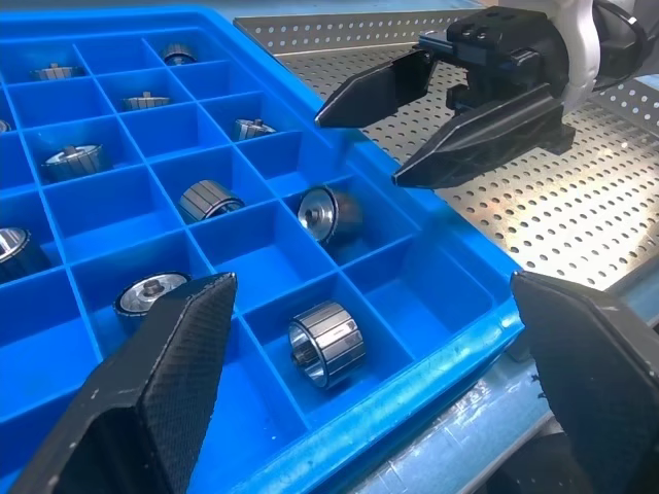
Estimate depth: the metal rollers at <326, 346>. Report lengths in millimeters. About 176 millimeters from the camera.
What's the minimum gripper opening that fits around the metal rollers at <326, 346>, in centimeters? Close to 3.4 centimeters.
